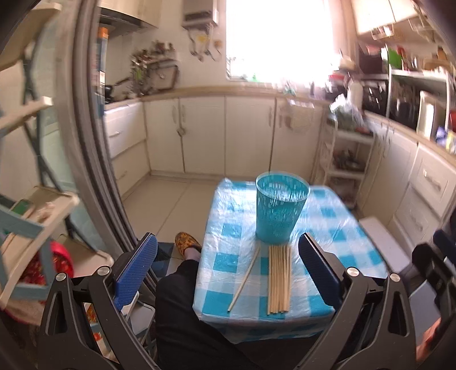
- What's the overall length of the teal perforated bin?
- 19.3 cm
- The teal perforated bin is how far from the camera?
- 46.9 cm
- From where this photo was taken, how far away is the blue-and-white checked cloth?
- 45.5 cm
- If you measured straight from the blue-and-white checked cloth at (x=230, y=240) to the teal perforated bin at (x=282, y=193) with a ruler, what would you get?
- 19.3 cm
